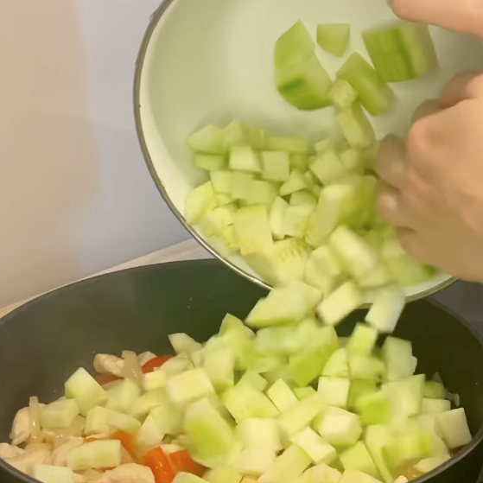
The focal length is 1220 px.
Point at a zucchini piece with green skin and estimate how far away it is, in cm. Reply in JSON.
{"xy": [402, 51], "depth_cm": 57.1}
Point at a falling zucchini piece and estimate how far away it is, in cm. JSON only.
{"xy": [301, 71], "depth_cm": 59.6}
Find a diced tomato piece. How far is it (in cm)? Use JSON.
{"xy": [160, 470], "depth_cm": 58.8}
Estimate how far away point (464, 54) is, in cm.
57.5
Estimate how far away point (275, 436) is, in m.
0.602
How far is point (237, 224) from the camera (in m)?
0.624
